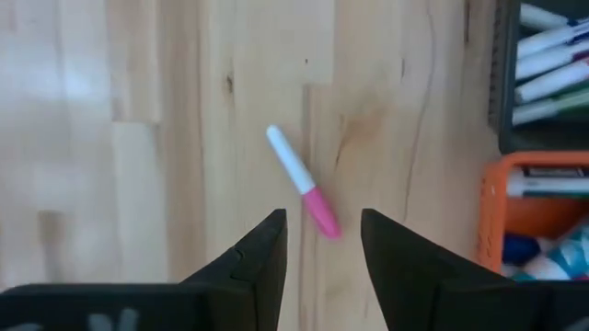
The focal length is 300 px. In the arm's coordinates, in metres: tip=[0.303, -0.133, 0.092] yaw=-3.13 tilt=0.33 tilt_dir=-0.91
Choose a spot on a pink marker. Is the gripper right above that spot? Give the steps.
Pink marker: pixel (316, 203)
Where the gripper would land: (340, 179)
Error right in the image ≈ -0.015 m
Error up in the image ≈ -0.015 m
Image right, in the arm's axes = (cos(yaw), sin(yaw)) = (cos(-3.13), sin(-3.13)) = (-1.000, -0.012)
Image up, in the arm's axes = (-sin(yaw), cos(yaw)) = (0.012, -1.000)
Move = error right × image right + error up × image up = -0.015 × (-1.000, -0.012) + (-0.015) × (0.012, -1.000) = (0.015, 0.015) m
New position = tip + move = (0.303, -0.133) + (0.015, 0.015) = (0.318, -0.118) m
Length of the move = √(0.015² + 0.015²) = 0.021 m
Lined up (within 0.02 m)? 0.021 ≥ 0.02, so no
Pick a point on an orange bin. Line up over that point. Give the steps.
Orange bin: pixel (530, 216)
Where the gripper would land: (340, 179)
Error right in the image ≈ 0.111 m
Error up in the image ≈ -0.016 m
Image right, in the arm's axes = (cos(yaw), sin(yaw)) = (cos(-3.13), sin(-3.13)) = (-1.000, -0.012)
Image up, in the arm's axes = (-sin(yaw), cos(yaw)) = (0.012, -1.000)
Move = error right × image right + error up × image up = 0.111 × (-1.000, -0.012) + (-0.016) × (0.012, -1.000) = (-0.111, 0.015) m
New position = tip + move = (0.303, -0.133) + (-0.111, 0.015) = (0.192, -0.118) m
Length of the move = √((-0.111)² + 0.015²) = 0.112 m
Lined up before the move (within 0.02 m)? 0.112 ≥ 0.02, so no
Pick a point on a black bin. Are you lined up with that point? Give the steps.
Black bin: pixel (557, 133)
Where the gripper would land: (340, 179)
Error right in the image ≈ 0.114 m
Error up in the image ≈ 0.032 m
Image right, in the arm's axes = (cos(yaw), sin(yaw)) = (cos(-3.13), sin(-3.13)) = (-1.000, -0.012)
Image up, in the arm's axes = (-sin(yaw), cos(yaw)) = (0.012, -1.000)
Move = error right × image right + error up × image up = 0.114 × (-1.000, -0.012) + 0.032 × (0.012, -1.000) = (-0.114, -0.033) m
New position = tip + move = (0.303, -0.133) + (-0.114, -0.033) = (0.189, -0.166) m
Length of the move = √((-0.114)² + (-0.033)²) = 0.119 m
Lined up (within 0.02 m)? 0.119 ≥ 0.02, so no
